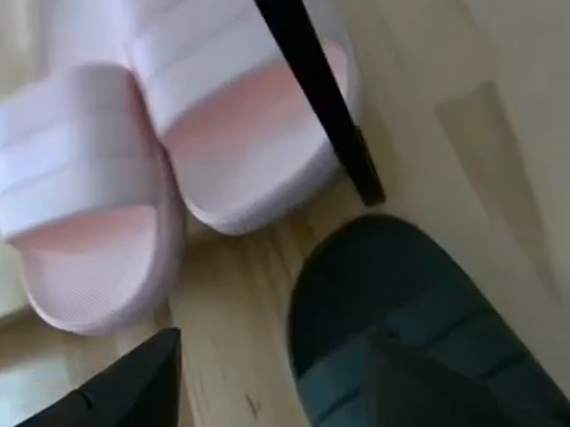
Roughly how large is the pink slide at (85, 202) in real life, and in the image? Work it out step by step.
Physical span ≈ 12.8 cm
Opposite edges: (37, 82), (133, 320)
Span in pixels = sqrt((133 - 37)^2 + (320 - 82)^2) = 257 px
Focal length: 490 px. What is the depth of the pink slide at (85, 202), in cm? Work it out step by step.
Depth = focal length * physical span / span in pixels = 490 * 12.8 / 257 = 24.4 cm
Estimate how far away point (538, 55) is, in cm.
25.3
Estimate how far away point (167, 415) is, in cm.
8.8
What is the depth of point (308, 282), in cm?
24.6
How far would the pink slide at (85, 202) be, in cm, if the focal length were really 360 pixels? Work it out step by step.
Depth = focal length * physical span / span in pixels = 360 * 12.8 / 257 = 17.9 cm
